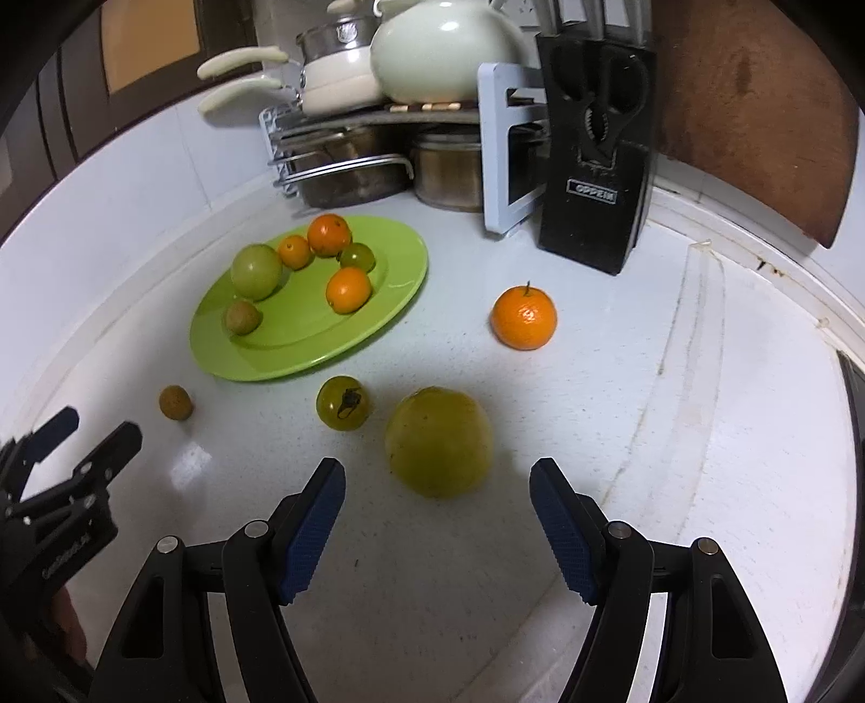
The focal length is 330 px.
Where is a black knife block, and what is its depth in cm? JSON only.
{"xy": [592, 161], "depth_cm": 20.5}
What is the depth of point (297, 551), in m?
0.069
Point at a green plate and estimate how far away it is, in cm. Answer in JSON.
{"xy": [302, 351], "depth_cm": 20.7}
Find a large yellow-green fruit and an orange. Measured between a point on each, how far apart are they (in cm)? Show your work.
Large yellow-green fruit: pixel (438, 448), depth ~ 12.6 cm
Orange: pixel (523, 317), depth ~ 18.9 cm
Difference across the image ~ 7.9 cm
Depth difference = 18.9 - 12.6 = 6.3 cm
Total distance = sqrt(difference across the image**2 + depth difference**2) = sqrt(7.9**2 + 6.3**2) = 10.1 cm
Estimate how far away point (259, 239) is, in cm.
37.8
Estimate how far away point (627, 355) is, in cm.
20.0
